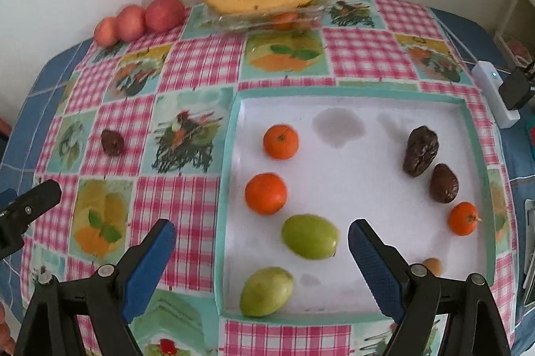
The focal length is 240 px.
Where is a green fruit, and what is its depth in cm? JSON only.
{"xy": [309, 236], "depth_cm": 18.2}
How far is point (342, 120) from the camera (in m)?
0.253
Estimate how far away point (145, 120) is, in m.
0.299
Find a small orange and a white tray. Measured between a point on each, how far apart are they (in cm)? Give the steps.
Small orange: at (266, 191), depth ≈ 20.4 cm
White tray: at (356, 180), depth ≈ 22.5 cm
Offset across the image ≈ 9.2 cm
Depth offset = 22.5 − 20.4 = 2.1 cm
Total distance = √(offset across the image² + depth offset²) = √(9.2² + 2.1²) = 9.4 cm
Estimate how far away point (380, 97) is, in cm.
24.0
